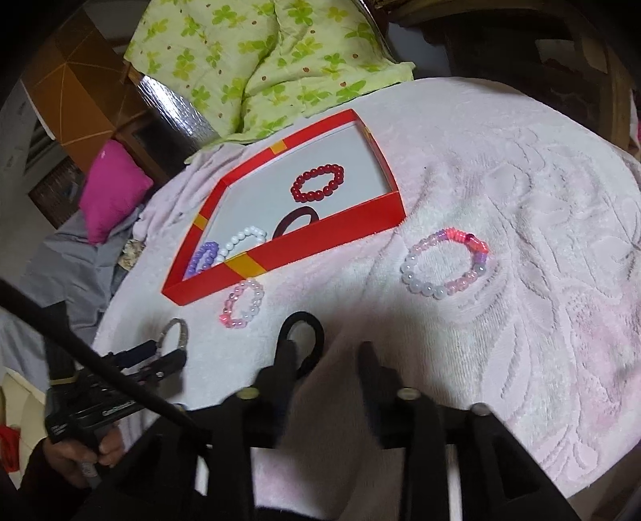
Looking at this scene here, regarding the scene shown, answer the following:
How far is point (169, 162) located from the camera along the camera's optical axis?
0.869 metres

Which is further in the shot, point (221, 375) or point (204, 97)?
point (204, 97)

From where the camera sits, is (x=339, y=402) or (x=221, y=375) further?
(x=221, y=375)

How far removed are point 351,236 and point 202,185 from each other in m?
0.568

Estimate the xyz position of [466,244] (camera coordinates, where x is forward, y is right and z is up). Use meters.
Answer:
(0.139, 0.091, 0.025)

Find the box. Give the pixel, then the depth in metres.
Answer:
(333, 241), 0.185 metres

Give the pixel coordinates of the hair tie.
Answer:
(307, 329)

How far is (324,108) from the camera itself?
53.0 cm

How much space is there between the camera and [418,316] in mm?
130

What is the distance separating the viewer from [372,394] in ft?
0.252

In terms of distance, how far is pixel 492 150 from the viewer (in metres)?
0.179

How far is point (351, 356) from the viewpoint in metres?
0.135

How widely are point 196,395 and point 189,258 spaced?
19.0 centimetres

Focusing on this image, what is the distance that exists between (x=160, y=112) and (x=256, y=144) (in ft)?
2.353

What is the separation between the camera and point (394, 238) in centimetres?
16.2

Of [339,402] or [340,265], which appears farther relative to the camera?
[340,265]

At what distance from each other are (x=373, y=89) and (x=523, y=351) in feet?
2.144

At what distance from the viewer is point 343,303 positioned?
0.518ft

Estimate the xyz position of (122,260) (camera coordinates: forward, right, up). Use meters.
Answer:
(0.610, -0.670, 0.074)
